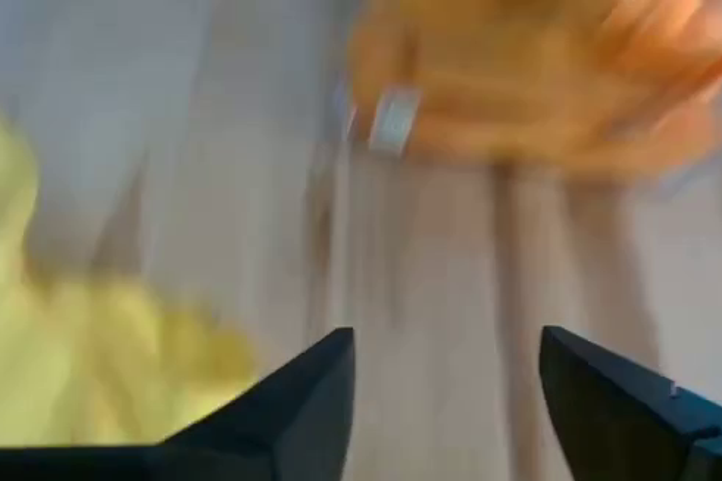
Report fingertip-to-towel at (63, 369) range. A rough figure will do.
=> The towel at (63, 369) sits 18 cm from the gripper's fingertips.
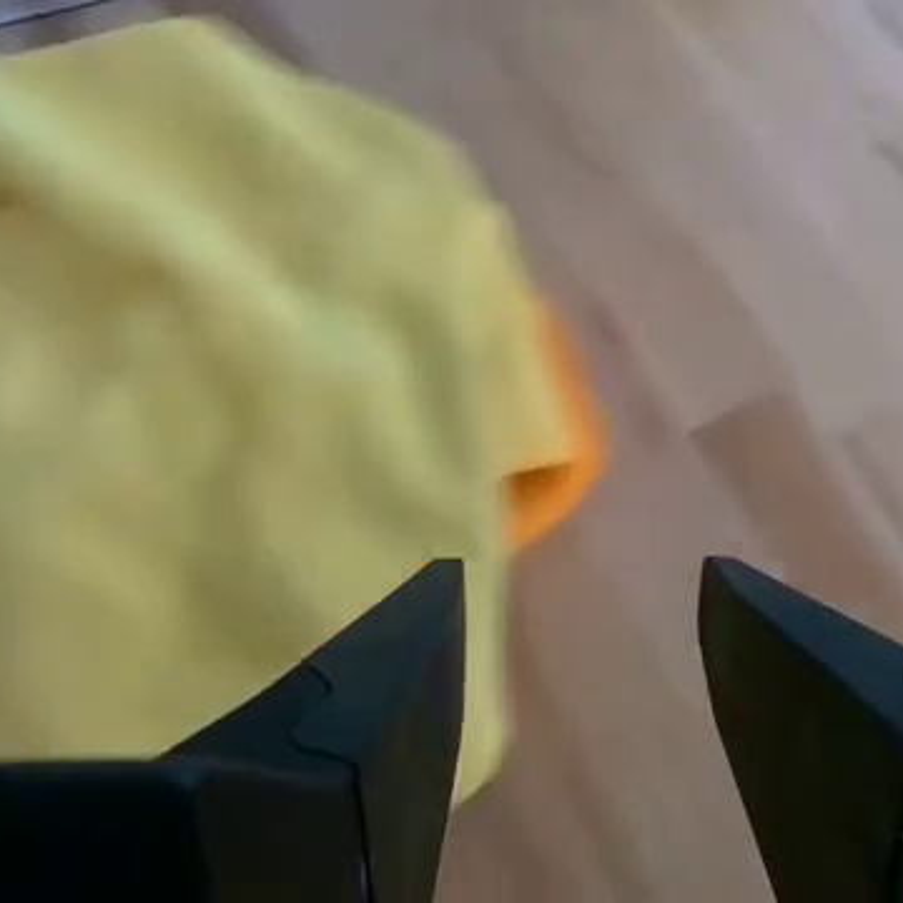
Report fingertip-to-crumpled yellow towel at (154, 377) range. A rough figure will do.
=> The crumpled yellow towel at (154, 377) sits 12 cm from the gripper's fingertips.
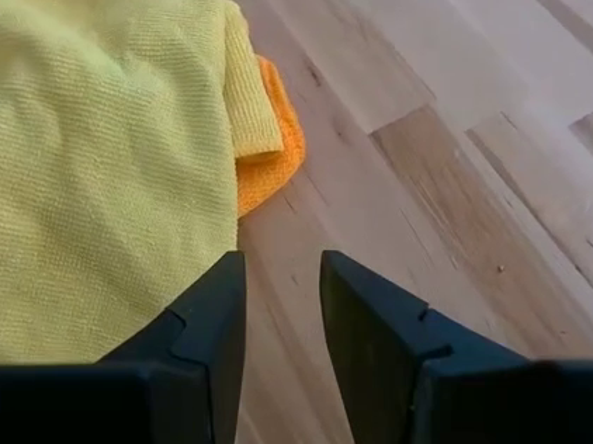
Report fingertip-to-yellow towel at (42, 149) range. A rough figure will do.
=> The yellow towel sits 11 cm from the gripper's fingertips.
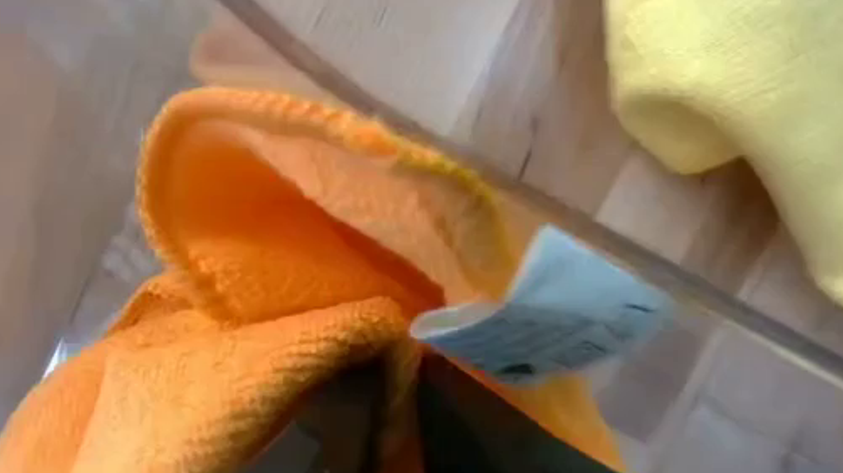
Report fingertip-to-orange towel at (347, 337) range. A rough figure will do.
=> The orange towel at (347, 337) sits 3 cm from the gripper's fingertips.
